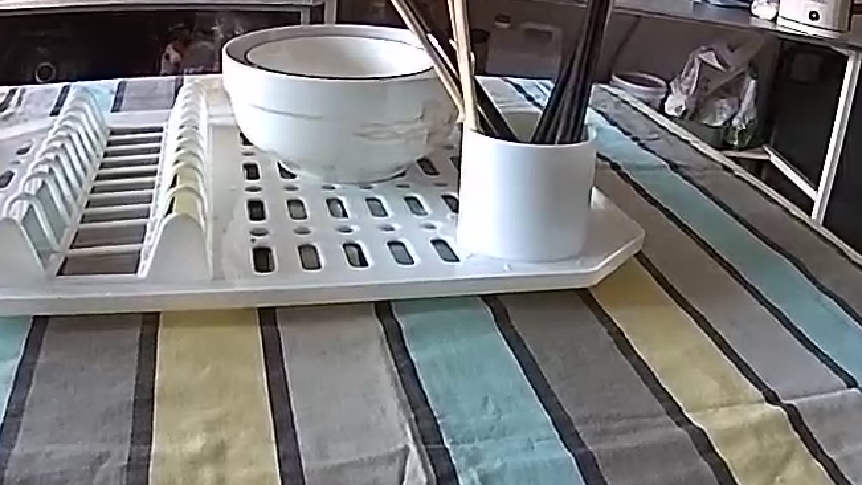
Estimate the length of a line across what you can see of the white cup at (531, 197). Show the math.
Physical size ≈ 6.4 cm
Edges: (460, 193), (591, 202)
Size in the image = √((591 - 460)² + (202 - 193)²) = 131 px
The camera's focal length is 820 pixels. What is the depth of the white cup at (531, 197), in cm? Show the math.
Depth = focal length × physical size / size in the image = 820 × 6.4 / 131 = 40.1 cm
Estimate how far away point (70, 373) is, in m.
0.30
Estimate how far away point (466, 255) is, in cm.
40.4
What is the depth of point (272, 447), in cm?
27.8
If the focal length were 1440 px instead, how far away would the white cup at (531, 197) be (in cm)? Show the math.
Depth = focal length × physical size / size in the image = 1440 × 6.4 / 131 = 70.4 cm
